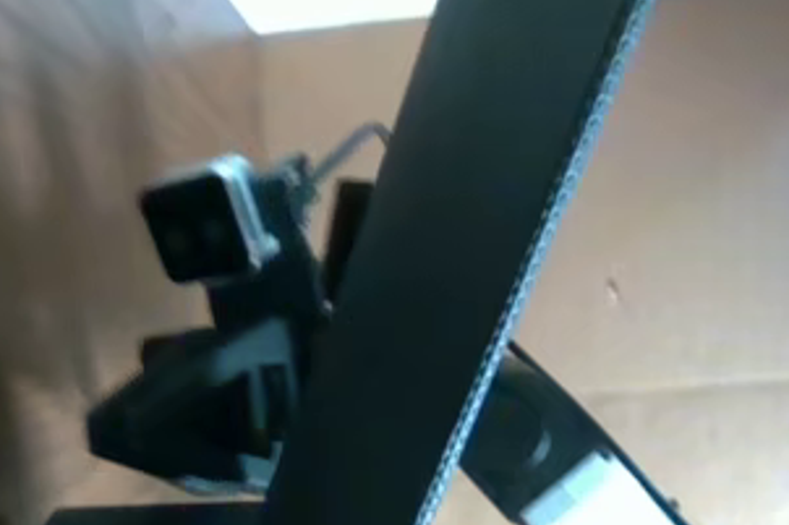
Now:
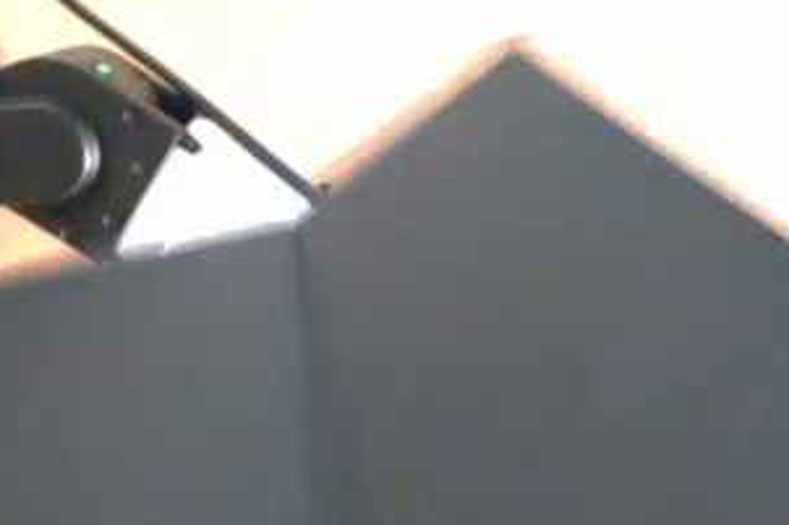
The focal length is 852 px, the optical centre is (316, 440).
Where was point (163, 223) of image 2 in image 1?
[562, 507]
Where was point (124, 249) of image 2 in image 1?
[527, 519]
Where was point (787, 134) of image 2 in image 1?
out of view
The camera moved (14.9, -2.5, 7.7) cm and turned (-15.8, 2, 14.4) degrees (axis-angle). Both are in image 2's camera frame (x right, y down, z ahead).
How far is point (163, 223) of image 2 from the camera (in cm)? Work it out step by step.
Same point in image 1: (562, 507)
Lens distortion: small
With the camera's turn undone = (562, 507) rotated by (15.8, -2, -14.4) degrees = (515, 211)
Disparity in x = 515 - 163 = 352 px
Pixels from centre = 515 - 316 = 199 px
Depth = (focal length * move right - pixels from centre * move ahead) / disparity = (852 * 14.9 - 199 * 7.7) / 352 = (12694.8 - 1532.3) / 352 = 11162.5 / 352 = 31.7 cm
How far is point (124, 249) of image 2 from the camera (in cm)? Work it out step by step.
Same point in image 1: (527, 519)
Lens distortion: small
With the camera's turn undone = (527, 519) rotated by (15.8, -2, -14.4) degrees = (483, 232)
Disparity in x = 483 - 124 = 359 px
Pixels from centre = 483 - 316 = 167 px
Depth = (focal length * move right - pixels from centre * move ahead) / disparity = (852 * 14.9 - 167 * 7.7) / 359 = (12694.8 - 1285.9) / 359 = 11408.9 / 359 = 31.8 cm
